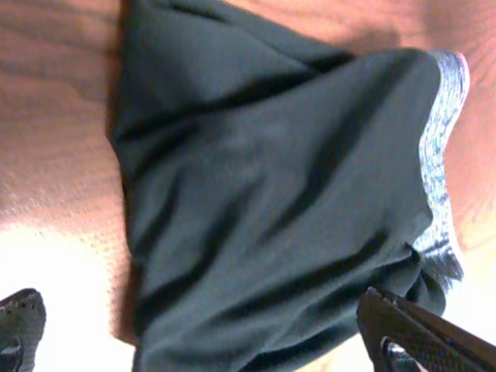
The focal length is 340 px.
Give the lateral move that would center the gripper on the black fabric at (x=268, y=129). 3.6 cm right.
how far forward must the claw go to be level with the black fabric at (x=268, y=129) 10.9 cm.
